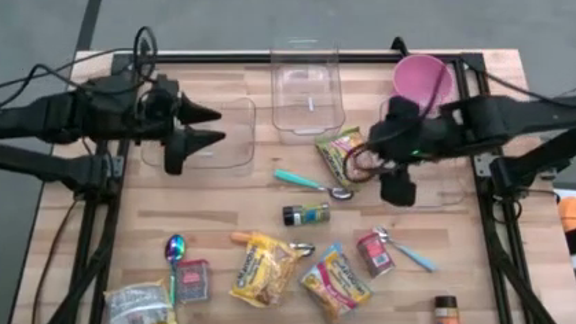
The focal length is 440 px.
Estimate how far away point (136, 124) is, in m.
0.684
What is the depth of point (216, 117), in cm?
77.7
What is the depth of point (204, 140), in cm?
71.8
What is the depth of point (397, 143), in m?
0.631
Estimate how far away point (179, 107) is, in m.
0.758
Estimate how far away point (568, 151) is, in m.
0.763
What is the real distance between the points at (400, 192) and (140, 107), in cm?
44.4
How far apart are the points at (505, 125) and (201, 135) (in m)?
0.451
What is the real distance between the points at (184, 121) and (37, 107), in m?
0.228
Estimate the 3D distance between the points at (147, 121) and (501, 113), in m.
0.521
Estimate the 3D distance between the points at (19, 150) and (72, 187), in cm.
12.6
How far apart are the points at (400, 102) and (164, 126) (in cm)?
40.2
